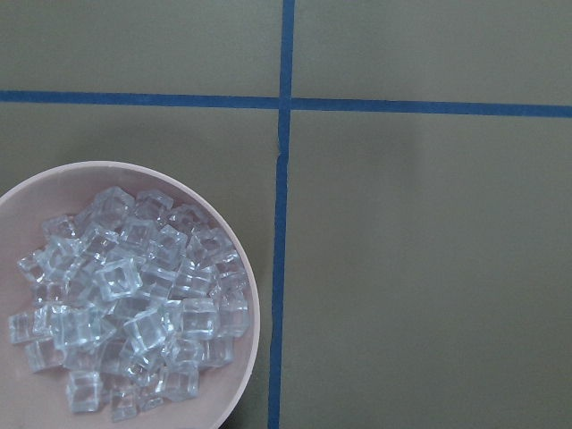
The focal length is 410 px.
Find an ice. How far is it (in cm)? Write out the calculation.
Location: (84, 383)
Opposite edges: (84, 371), (84, 411)
Apparent span = 411 − 371 = 40 px
Physical span ≈ 2.9 cm
Depth = focal length × physical span / apparent span = 410 × 2.9 / 40 = 29.7 cm
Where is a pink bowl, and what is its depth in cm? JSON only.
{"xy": [34, 404], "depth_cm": 30.1}
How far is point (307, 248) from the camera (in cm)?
35.9
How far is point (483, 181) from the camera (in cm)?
35.5
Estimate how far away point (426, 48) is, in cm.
35.4
